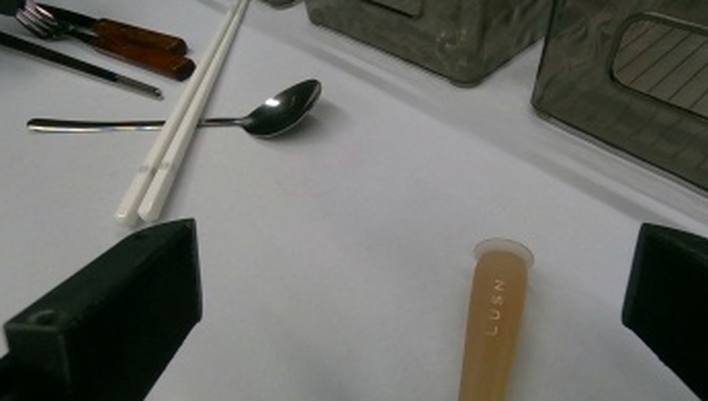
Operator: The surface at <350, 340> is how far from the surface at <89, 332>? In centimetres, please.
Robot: About 10.7 cm.
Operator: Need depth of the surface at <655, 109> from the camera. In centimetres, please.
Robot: About 17.7 cm.
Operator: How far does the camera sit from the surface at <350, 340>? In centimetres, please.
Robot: About 15.4 cm.
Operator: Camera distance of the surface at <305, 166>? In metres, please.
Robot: About 0.219 m.
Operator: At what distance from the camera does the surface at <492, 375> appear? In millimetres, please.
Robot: About 129 mm.
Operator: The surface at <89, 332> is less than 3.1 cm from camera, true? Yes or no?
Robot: No.
